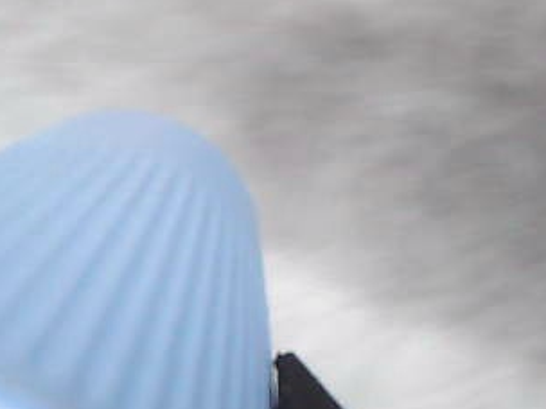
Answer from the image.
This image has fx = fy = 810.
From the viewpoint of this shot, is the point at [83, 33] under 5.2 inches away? no
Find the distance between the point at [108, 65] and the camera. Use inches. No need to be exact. roughly 10 inches
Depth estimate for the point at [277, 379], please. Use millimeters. roughly 119 millimeters
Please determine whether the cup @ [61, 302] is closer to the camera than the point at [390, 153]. yes
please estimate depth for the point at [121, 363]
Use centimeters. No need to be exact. roughly 7 centimeters
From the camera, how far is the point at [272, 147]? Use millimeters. roughly 236 millimeters
